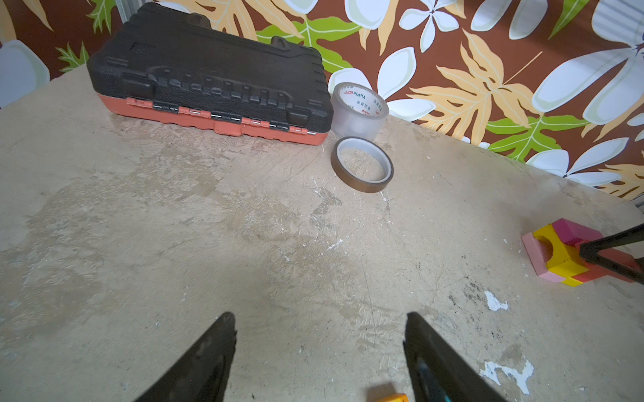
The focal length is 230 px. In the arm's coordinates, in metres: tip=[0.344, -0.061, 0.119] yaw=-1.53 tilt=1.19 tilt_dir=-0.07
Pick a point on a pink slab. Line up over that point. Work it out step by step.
Pink slab: pixel (540, 254)
Where the gripper would land: (280, 365)
Error right in the picture ≈ 0.342 m
Error up in the picture ≈ 0.122 m
Picture right, in the arm's axes = (cos(yaw), sin(yaw)) = (cos(-1.53), sin(-1.53)) = (0.041, -0.999)
Picture up, in the arm's axes = (-sin(yaw), cos(yaw)) = (0.999, 0.041)
Move = error right × picture right + error up × picture up = 0.342 × (0.041, -0.999) + 0.122 × (0.999, 0.041) = (0.136, -0.337) m
New position = tip + move = (0.344, -0.061) + (0.136, -0.337) = (0.480, -0.398) m
Length of the move = √(0.136² + (-0.337)²) = 0.363 m
Lined up already (within 0.02 m)? 0.363 ≥ 0.02, so no
